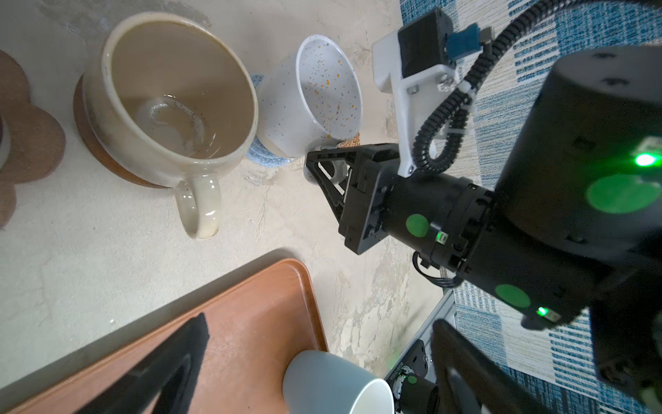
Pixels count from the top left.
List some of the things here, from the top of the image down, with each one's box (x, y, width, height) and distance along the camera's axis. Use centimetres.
- beige ceramic mug: [83, 13, 175, 226], 21.1 cm
- blue woven rug: [246, 74, 46, 93], 26.7 cm
- brown round coaster: [73, 76, 95, 112], 17.2 cm
- orange plastic tray: [9, 259, 319, 155], 25.6 cm
- light blue cup: [283, 350, 111, 64], 23.7 cm

